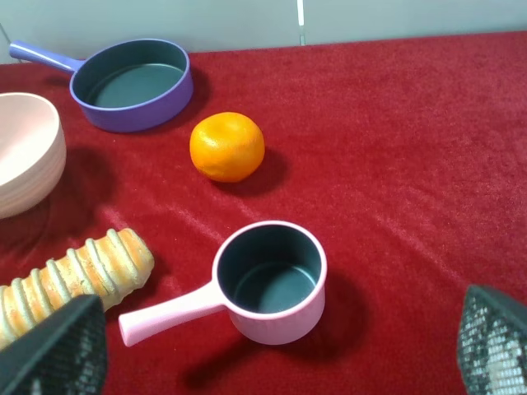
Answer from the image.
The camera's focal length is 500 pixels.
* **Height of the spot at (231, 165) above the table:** 3.9 cm
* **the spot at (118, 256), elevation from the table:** 3.4 cm
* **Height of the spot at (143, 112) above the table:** 2.7 cm
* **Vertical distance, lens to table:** 36.9 cm
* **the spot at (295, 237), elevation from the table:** 4.4 cm
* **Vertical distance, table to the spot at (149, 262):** 2.1 cm
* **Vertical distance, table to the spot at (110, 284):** 2.8 cm
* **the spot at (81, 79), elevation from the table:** 2.5 cm
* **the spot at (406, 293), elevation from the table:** 0.0 cm
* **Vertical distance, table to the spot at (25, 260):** 0.0 cm
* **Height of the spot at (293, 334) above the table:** 1.7 cm
